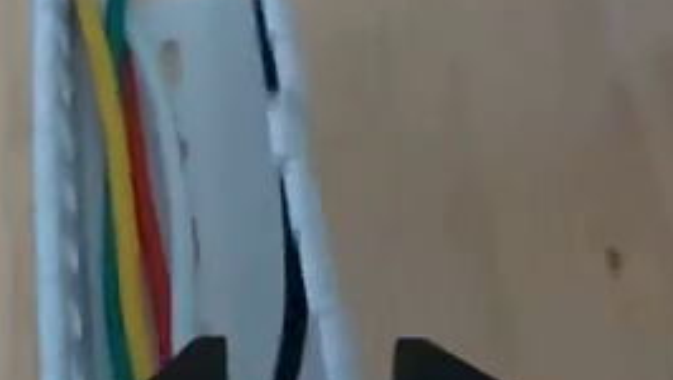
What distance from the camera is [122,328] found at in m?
0.176

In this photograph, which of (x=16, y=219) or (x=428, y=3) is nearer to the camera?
(x=16, y=219)

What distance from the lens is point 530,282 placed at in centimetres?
19.1

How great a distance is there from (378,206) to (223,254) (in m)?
0.038

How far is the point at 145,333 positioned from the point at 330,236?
48 mm

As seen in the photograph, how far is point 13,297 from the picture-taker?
0.178m

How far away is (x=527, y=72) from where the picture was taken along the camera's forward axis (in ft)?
0.712

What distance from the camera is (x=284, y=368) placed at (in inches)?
6.95

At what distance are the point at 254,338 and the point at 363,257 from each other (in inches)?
1.24

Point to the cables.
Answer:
(125, 236)

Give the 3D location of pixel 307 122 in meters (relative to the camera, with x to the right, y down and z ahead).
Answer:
(-0.008, -0.016, 0.205)

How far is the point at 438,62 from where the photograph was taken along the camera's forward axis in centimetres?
21.7

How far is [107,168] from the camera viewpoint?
19.4cm

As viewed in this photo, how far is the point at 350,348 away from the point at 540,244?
5.1cm

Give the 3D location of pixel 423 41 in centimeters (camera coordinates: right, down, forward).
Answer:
(2.2, -3.8, 21.9)

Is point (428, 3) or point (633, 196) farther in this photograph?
point (428, 3)

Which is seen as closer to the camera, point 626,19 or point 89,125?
point 89,125

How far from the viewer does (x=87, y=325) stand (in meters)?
0.177
